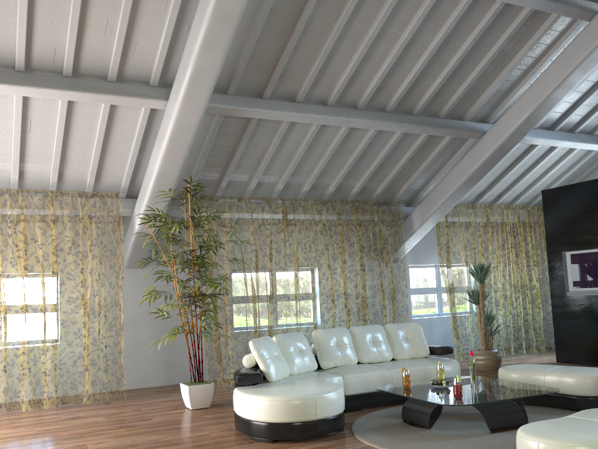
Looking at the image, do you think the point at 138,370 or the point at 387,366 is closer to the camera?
the point at 387,366

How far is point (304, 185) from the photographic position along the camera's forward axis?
865cm

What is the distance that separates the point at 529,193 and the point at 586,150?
114cm

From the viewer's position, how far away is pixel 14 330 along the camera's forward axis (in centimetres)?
1318

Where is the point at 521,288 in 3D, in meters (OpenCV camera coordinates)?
(6.34, 1.82, 17.27)

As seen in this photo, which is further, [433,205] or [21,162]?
[433,205]

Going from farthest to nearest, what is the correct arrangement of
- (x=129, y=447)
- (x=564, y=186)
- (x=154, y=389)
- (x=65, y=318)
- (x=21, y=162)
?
(x=65, y=318) → (x=564, y=186) → (x=154, y=389) → (x=21, y=162) → (x=129, y=447)

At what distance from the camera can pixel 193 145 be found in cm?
734

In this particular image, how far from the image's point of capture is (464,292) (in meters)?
15.5

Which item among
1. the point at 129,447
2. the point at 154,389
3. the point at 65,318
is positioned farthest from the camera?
the point at 65,318

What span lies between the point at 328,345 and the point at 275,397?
1.66m

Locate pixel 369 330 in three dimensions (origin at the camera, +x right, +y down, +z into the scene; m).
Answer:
(0.79, 1.20, 6.78)

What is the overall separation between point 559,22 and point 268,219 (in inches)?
310

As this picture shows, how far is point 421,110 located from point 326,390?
13.7ft

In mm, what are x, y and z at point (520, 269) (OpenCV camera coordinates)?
(6277, 1268, 17156)

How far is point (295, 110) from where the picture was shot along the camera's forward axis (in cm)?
695

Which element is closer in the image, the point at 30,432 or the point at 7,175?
the point at 30,432

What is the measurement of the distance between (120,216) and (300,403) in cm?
973

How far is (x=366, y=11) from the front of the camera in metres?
6.24

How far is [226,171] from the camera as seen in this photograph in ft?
25.8

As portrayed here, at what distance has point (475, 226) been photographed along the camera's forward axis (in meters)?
16.7

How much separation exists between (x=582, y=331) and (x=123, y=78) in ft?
23.2

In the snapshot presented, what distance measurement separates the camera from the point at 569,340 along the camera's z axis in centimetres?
884
